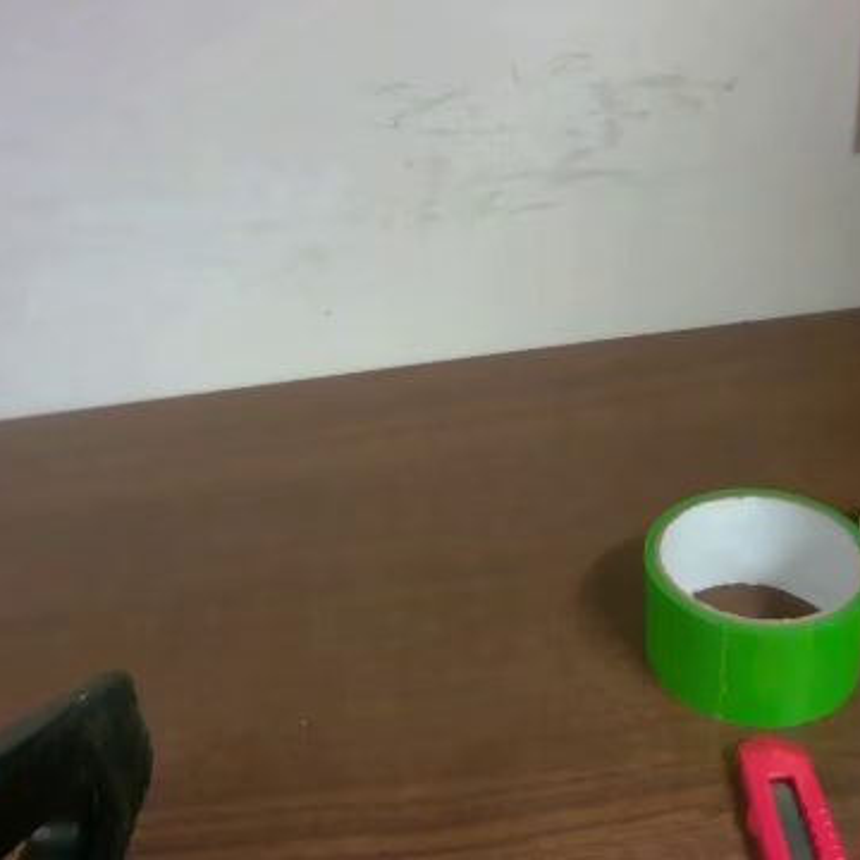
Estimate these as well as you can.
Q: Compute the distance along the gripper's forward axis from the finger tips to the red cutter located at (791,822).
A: Approx. 10.5 centimeters.
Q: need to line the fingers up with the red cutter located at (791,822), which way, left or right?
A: Right.
